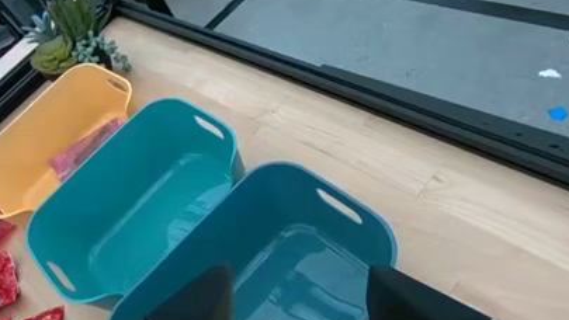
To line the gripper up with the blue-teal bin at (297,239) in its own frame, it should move 2 cm right and 12 cm down.
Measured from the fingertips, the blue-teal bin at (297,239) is 30 cm away.
